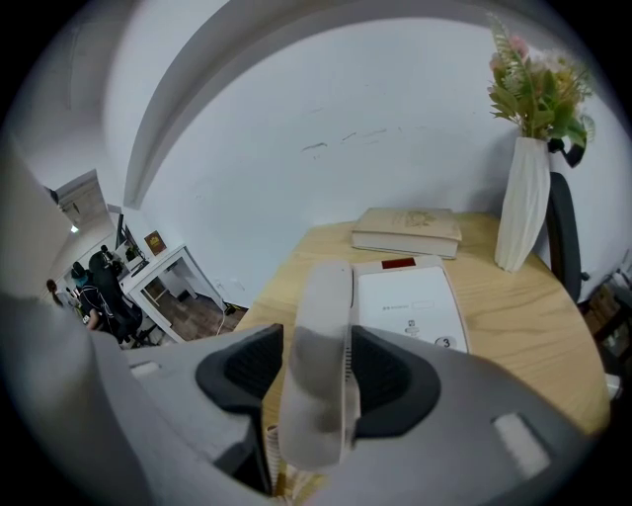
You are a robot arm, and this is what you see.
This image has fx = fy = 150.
> From where this photo was taken, how far away is the closed book @ [408, 230] in centimeters? Format: JSON
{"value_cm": 26.2}
> What is the distance between the camera and the point at [299, 210] in centimeters? Format: JSON
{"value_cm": 53.5}
> Tell me: the point at [269, 353] or the point at [303, 259], which is nearer the camera? Format: JSON
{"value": "point at [269, 353]"}
> If you measured from the camera, would the point at [409, 176] or the point at [422, 304] be closer? Format: JSON
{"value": "point at [422, 304]"}
> The point at [363, 116] is how far from the camera in centimeters? Format: JSON
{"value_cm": 30.7}
> How far off is the point at [353, 136] from whoever took this picture in centimeters? Format: JSON
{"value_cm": 34.9}
> Not the pixel distance, the real one: how far is the point at [269, 353] from the closed book @ [408, 230] in centimeters? Format: JSON
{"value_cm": 29.5}
